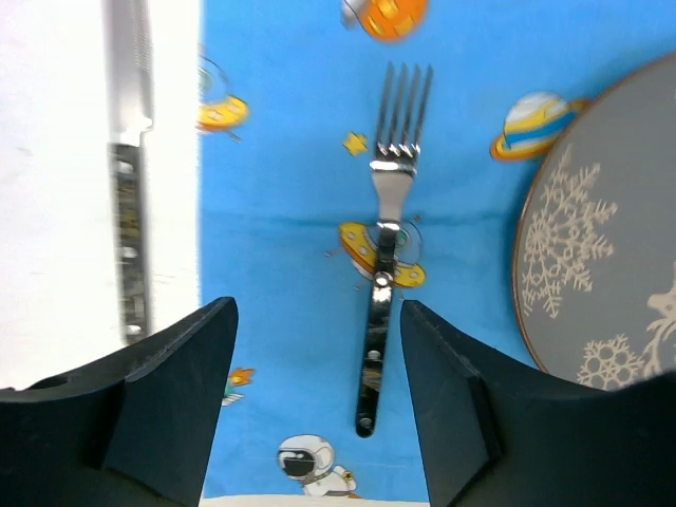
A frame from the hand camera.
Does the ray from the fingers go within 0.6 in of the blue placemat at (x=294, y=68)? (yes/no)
No
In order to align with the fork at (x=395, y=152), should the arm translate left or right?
right
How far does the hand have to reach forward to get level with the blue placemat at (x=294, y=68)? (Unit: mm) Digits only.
131
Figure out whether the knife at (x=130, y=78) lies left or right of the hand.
left
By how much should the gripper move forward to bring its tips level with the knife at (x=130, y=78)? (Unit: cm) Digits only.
13
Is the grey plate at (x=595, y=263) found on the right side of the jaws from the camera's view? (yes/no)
Yes
